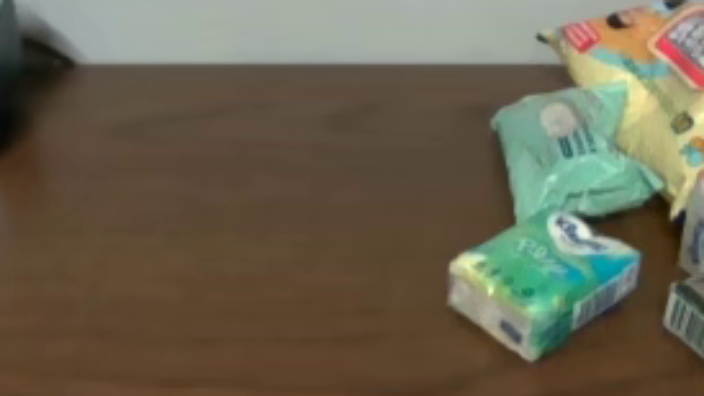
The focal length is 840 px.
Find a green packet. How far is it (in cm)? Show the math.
Pixel: (535, 281)
Endpoints: (508, 229), (579, 327)
Size in the image = sqrt((579 - 508)^2 + (327 - 229)^2) = 121 px
Actual size ≈ 5.3 cm
Distance = focal length * actual size / size in the image = 840 * 5.3 / 121 = 36.8 cm
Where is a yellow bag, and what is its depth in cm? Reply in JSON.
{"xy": [702, 119], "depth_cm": 43.6}
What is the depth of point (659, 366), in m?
0.349
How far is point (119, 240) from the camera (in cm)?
42.3
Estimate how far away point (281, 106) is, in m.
0.557
